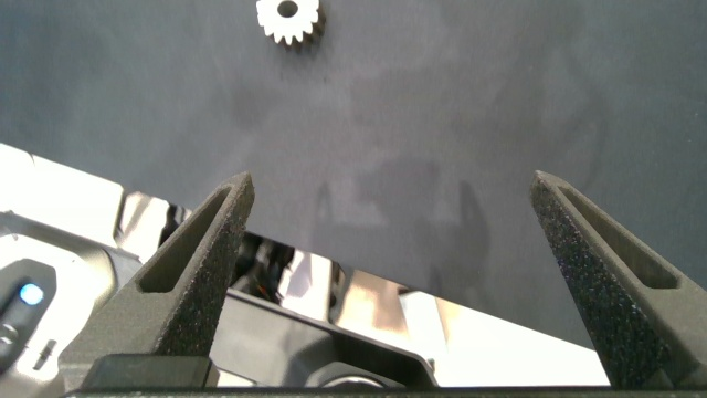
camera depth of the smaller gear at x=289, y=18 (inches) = 9.3
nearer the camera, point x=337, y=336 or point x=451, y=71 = point x=451, y=71
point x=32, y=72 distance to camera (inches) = 11.2
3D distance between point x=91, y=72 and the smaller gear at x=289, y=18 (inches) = 6.8
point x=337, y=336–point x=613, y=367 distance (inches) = 10.5
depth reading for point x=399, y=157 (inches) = 10.4
